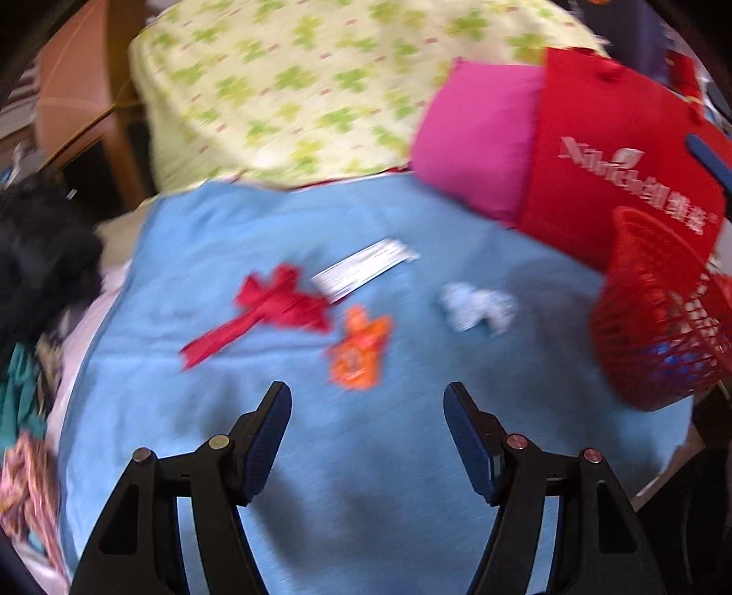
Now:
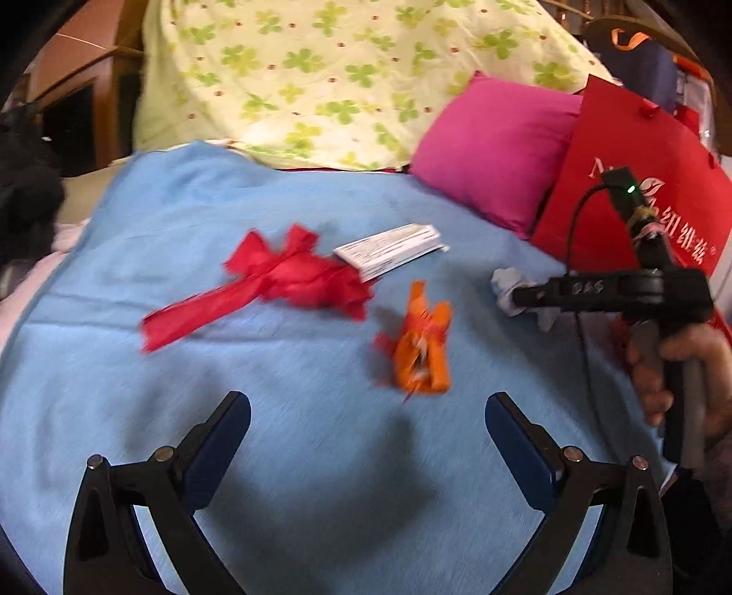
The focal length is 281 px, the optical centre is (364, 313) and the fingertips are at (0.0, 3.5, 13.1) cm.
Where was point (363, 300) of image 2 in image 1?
[330, 317]
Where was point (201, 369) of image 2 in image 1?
[223, 377]
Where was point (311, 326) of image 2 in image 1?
[294, 341]
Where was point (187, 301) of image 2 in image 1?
[210, 332]
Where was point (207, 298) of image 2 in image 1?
[224, 327]
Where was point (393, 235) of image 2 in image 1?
[361, 257]
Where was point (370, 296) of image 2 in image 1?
[336, 313]
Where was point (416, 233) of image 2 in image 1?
[380, 251]
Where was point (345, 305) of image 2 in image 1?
[314, 325]
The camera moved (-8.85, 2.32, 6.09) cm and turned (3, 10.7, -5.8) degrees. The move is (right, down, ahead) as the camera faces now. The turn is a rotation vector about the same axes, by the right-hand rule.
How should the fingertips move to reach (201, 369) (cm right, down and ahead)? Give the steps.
In image 1: (223, 377)
Lens distortion: too large to triangulate
Depth: about 15.9 cm
Right of the camera: about -10.7 cm
Down from the camera: about 3.6 cm
Offset = (right, down, depth) - fingertips = (-10.7, 3.6, 15.9) - (0.0, 3.5, 13.1) = (-10.7, 0.1, 2.8) cm
Between the fingers? no
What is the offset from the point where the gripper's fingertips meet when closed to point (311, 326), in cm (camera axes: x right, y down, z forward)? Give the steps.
In image 1: (294, 341)
Lens distortion: small
With the camera's turn undone = (294, 341) rotated by (-3, -10.7, 5.8) degrees = (231, 348)
Disparity in x = 231 - 311 = -80 px
Pixels from centre = 231 - 364 = -133 px
Depth = (focal length * move right - pixels from centre * move ahead) / disparity = (281 * (-8.85) - (-133) * 6.09) / (-80) = (-2486.85 - (-809.97)) / (-80) = -1676.88 / (-80) = 21.0 cm
Right of the camera = (x - centre x) * depth / focal length = (311 - 364) * 21.0 / 281 = -4.0 cm
Down from the camera = (y - centre y) * depth / focal length = (326 - 313) * 21.0 / 281 = 1.0 cm
Offset = (right, down, depth) - fingertips = (-4.0, 1.0, 21.0) - (0.0, 3.5, 13.1) = (-4.0, -2.5, 7.9) cm
Between the fingers? no
